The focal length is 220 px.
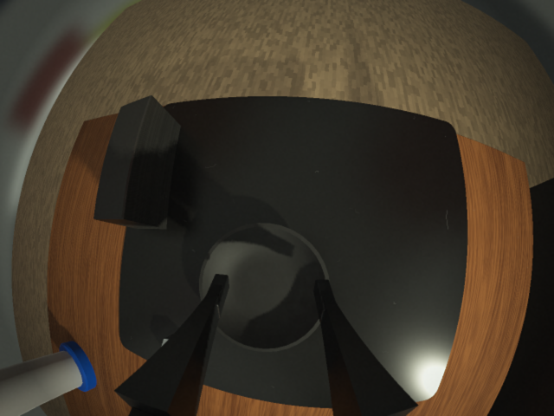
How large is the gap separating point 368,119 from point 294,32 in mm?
1876

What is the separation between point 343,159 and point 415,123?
0.341ft

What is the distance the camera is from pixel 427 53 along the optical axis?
124.9 cm

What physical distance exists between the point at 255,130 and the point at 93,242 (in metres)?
0.264

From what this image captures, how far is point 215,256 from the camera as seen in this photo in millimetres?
174

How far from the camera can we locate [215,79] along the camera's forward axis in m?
1.400

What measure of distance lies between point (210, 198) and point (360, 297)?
16.8 cm

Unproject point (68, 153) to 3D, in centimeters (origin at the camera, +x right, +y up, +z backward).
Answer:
(-232.6, 60.4, -156.2)

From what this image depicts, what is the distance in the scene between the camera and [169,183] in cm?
21.1

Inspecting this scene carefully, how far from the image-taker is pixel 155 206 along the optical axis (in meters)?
0.186

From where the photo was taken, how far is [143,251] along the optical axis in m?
0.204

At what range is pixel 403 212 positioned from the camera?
179 mm

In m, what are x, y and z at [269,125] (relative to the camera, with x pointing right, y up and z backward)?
(-0.008, 0.086, -0.214)

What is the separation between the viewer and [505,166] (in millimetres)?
170

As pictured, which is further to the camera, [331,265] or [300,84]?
[300,84]

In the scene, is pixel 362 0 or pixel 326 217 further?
pixel 362 0

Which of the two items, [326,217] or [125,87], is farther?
[125,87]
